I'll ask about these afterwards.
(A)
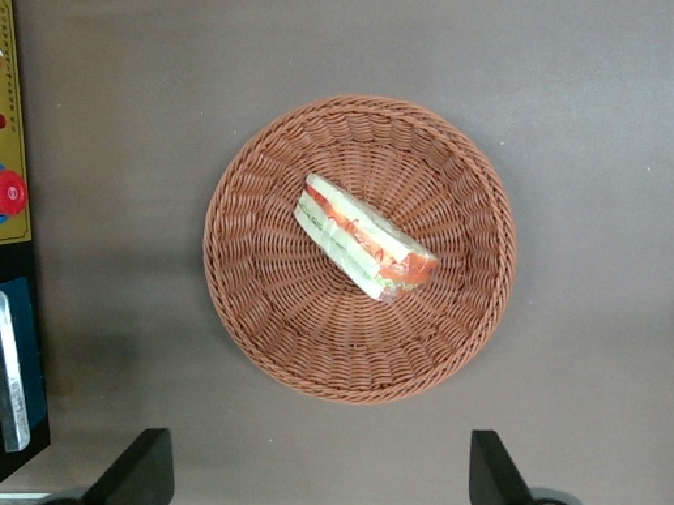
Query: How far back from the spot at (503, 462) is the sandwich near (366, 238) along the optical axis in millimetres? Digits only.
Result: 298
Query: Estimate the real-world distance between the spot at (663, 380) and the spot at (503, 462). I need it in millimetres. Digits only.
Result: 517
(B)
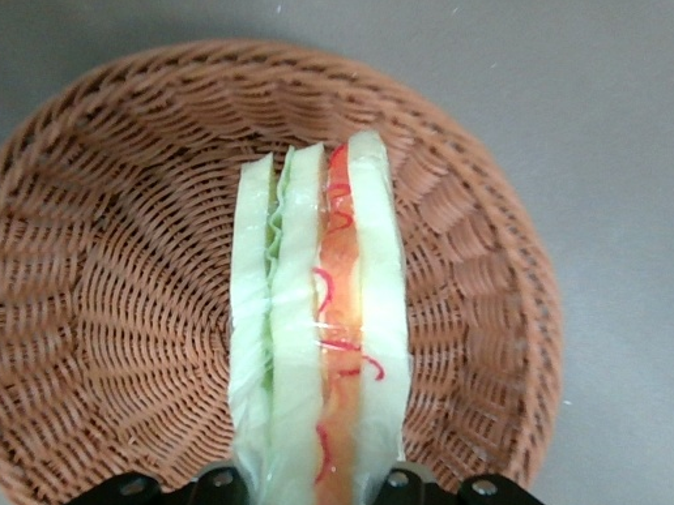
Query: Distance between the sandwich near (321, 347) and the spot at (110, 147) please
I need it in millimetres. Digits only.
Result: 179
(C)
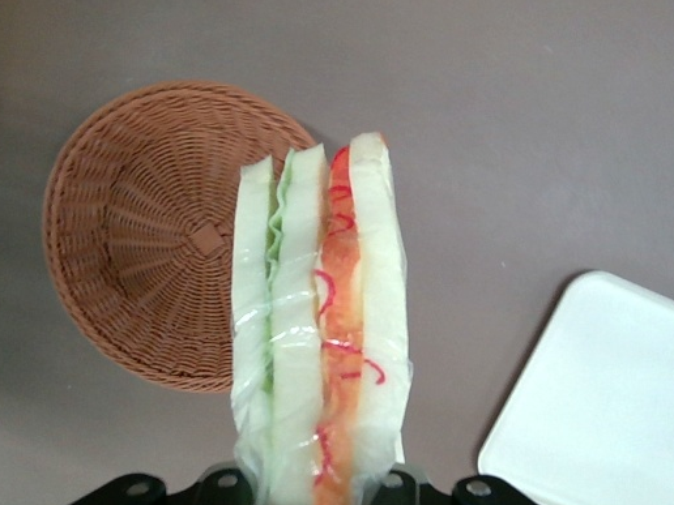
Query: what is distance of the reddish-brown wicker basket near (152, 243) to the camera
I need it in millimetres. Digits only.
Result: 523
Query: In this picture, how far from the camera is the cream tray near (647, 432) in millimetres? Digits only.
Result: 528
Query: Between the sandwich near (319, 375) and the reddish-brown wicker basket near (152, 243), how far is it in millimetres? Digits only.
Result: 443
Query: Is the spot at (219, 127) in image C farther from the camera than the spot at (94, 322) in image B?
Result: yes
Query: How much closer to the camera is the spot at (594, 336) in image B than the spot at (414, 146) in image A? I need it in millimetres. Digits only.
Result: 206
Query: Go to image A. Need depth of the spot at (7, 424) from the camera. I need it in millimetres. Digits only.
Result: 467
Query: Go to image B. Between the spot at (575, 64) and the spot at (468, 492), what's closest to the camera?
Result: spot at (468, 492)
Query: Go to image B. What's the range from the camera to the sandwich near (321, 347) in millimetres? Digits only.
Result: 125
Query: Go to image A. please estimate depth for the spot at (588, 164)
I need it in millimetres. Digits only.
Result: 496
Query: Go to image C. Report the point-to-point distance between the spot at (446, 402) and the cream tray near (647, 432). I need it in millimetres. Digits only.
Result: 224
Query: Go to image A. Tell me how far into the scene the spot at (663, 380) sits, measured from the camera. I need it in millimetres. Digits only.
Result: 523
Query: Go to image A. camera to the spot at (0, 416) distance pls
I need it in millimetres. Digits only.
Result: 466
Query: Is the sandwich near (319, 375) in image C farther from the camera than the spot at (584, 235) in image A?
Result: no
